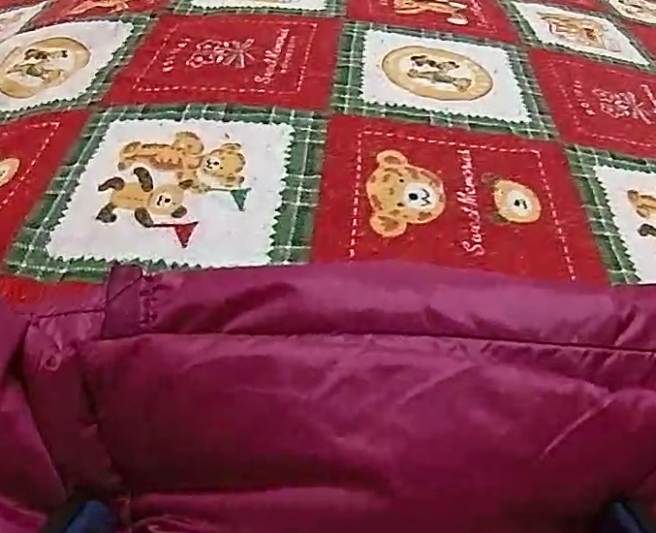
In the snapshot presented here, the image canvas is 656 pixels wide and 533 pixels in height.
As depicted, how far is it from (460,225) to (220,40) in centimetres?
16.0

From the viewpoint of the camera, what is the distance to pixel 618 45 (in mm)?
311

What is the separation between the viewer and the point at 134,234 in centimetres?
16.5

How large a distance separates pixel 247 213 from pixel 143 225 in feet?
0.10

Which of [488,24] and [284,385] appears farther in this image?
[488,24]

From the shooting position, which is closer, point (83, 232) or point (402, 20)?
point (83, 232)

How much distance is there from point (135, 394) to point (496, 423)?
0.195 ft

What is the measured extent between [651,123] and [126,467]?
0.25 metres

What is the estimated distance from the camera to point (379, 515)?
0.303 ft

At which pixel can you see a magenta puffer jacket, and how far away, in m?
[393, 419], 0.091 m

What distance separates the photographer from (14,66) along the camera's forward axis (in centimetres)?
25.4

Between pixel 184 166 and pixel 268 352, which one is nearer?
pixel 268 352

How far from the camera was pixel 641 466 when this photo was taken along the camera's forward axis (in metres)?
0.09

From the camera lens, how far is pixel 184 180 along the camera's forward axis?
0.601ft

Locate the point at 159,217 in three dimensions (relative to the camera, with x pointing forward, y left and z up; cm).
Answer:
(17.0, 4.9, 1.5)

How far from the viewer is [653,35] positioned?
34.1cm

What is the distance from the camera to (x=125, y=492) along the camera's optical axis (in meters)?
0.10

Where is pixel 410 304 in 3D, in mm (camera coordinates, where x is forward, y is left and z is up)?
(97, -13, -6)
